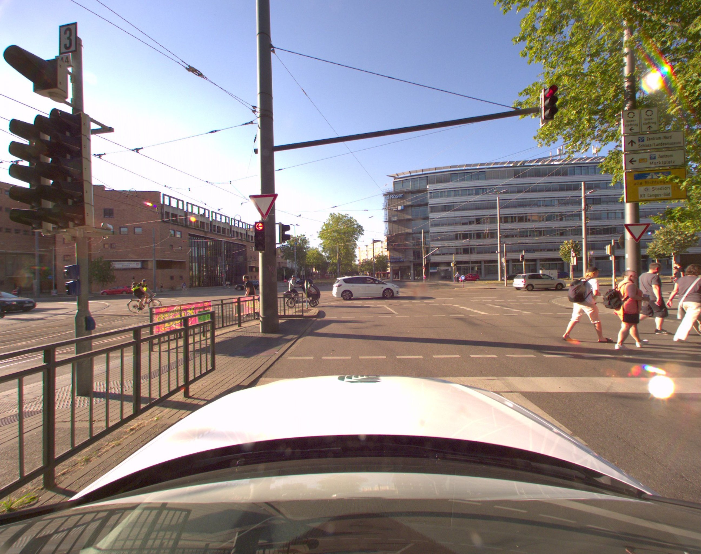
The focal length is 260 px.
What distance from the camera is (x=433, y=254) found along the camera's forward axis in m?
60.1

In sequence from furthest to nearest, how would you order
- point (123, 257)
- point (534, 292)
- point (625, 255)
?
1. point (625, 255)
2. point (123, 257)
3. point (534, 292)

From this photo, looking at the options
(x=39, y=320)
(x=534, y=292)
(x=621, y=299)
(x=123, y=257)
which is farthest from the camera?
(x=123, y=257)

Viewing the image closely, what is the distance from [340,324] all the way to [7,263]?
81049mm

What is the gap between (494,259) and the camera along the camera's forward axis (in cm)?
5802

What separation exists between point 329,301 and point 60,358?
12.8 metres

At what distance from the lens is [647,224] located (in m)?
10.1

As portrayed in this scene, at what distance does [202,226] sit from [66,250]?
964 inches

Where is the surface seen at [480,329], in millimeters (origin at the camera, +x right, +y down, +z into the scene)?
(3535, 1508, 7432)

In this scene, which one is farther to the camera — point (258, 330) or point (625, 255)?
point (625, 255)

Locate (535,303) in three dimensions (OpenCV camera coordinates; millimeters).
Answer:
(9534, 1440, 13879)

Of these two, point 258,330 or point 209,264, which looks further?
point 209,264

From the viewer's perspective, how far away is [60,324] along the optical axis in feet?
35.9

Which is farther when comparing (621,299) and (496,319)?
(496,319)

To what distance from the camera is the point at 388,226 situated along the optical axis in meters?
64.5

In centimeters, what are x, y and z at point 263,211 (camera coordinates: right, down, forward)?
(-263, -181, 750)

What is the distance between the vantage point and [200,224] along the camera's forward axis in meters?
66.8

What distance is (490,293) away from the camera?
20.3 metres

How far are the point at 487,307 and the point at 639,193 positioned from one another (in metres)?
6.93

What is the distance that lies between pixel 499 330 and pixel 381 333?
328cm

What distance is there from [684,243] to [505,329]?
111 ft

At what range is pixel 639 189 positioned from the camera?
10.0m

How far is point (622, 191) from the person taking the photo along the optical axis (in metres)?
10.2
